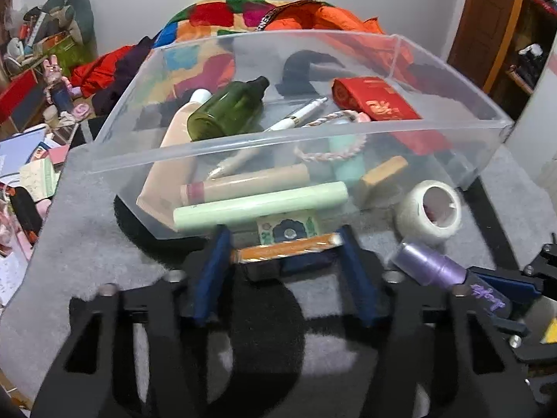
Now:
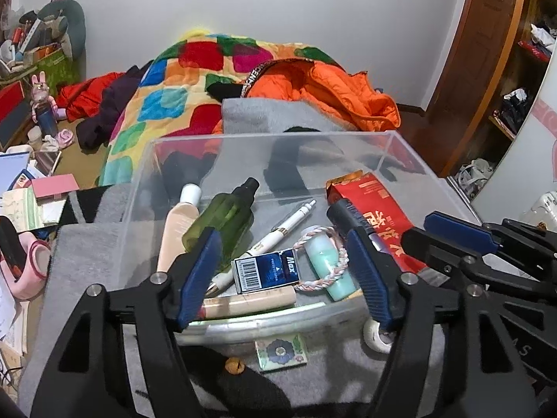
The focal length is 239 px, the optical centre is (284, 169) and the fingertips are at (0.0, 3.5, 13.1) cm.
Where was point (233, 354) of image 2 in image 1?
[235, 246]
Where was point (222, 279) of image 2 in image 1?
[228, 166]
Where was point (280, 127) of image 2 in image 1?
[290, 51]
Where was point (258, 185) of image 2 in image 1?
[269, 84]
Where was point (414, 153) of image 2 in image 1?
[424, 50]
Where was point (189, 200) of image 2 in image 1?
[198, 101]
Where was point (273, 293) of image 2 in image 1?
[282, 170]
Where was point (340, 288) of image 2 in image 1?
[357, 167]
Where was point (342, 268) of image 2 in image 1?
[359, 147]
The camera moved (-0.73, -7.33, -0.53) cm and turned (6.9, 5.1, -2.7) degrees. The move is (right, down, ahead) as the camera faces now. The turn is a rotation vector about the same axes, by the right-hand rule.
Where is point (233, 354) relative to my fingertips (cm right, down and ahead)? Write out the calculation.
In image 1: (235, 246)
Lens distortion: too large to triangulate
Estimated depth ≈ 12.8 cm
Right of the camera ≈ -3.6 cm
Down from the camera ≈ 13.0 cm
Offset = (right, down, depth) − fingertips = (-3.6, 13.0, 12.8) − (0.0, 3.5, 13.1) = (-3.6, 9.5, -0.3) cm
Between the fingers? no
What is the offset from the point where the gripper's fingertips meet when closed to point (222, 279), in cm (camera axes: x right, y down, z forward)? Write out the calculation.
In image 1: (228, 166)
Lens distortion: too large to triangulate
Estimated depth ≈ 16.8 cm
Right of the camera ≈ -4.9 cm
Down from the camera ≈ 8.6 cm
Offset = (right, down, depth) − fingertips = (-4.9, 8.6, 16.8) − (0.0, 3.5, 13.1) = (-4.9, 5.1, 3.7) cm
Between the fingers? no
